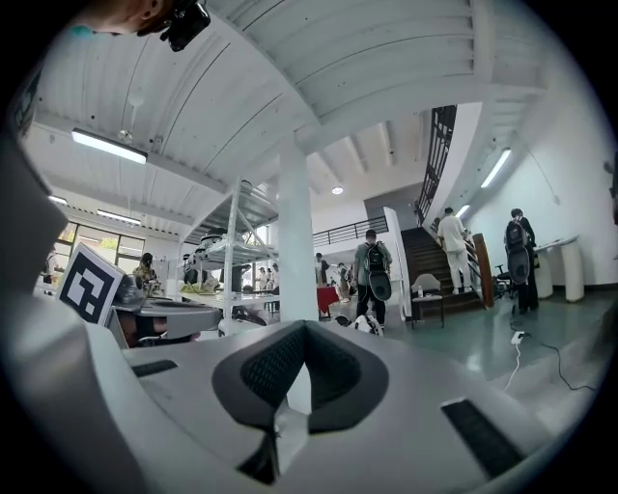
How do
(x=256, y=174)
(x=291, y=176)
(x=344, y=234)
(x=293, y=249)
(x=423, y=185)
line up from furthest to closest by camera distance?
(x=344, y=234)
(x=423, y=185)
(x=256, y=174)
(x=291, y=176)
(x=293, y=249)

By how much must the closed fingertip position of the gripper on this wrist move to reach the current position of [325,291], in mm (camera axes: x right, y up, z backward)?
(374, -855, -2706)

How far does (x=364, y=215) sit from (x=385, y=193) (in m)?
1.43

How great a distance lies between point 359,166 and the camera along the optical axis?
5.49 m

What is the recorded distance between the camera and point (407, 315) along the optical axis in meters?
1.96

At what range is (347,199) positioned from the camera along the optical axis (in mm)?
6692

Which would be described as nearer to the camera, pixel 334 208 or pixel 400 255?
pixel 400 255

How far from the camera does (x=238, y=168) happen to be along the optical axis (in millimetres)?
1876

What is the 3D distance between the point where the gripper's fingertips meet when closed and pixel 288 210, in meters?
1.18

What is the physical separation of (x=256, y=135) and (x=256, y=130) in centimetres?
6.7

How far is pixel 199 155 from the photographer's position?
1506 mm

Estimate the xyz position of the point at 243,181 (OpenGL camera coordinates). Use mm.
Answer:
(-512, 520, -1065)

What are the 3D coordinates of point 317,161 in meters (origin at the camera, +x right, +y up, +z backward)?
(0.370, 3.204, -5.049)

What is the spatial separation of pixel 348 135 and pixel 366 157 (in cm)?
498.9

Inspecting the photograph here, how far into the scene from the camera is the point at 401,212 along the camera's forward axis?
5.40 metres

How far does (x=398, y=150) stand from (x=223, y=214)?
6567mm

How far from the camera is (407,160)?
199.69 inches

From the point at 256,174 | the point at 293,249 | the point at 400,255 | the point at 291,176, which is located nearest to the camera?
the point at 293,249

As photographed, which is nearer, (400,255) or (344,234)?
(400,255)

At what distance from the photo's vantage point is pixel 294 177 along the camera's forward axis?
1298mm

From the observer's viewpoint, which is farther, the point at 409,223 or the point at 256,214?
the point at 409,223

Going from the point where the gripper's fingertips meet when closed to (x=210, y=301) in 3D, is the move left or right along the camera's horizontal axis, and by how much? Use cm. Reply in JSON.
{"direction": "left", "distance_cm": 68.5}

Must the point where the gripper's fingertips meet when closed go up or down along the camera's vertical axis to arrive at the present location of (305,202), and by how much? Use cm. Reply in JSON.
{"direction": "up", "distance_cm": 47.2}

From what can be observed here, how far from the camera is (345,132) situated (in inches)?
49.06

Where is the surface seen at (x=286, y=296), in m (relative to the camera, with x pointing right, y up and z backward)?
(-0.159, -0.381, -1.060)

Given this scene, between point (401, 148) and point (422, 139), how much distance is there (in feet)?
2.93

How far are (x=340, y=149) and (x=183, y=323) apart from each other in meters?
6.01
